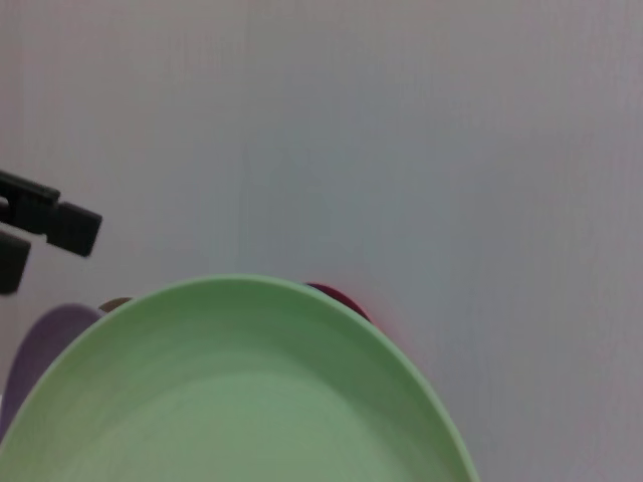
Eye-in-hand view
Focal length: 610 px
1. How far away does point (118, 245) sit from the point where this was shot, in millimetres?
531 millimetres
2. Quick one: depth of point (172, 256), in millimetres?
512 millimetres
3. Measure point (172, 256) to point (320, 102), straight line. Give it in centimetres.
18.1 centimetres
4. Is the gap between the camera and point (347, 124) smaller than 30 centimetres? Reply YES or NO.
NO
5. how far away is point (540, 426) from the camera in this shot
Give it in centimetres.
39.9 centimetres
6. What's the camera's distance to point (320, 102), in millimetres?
451 millimetres
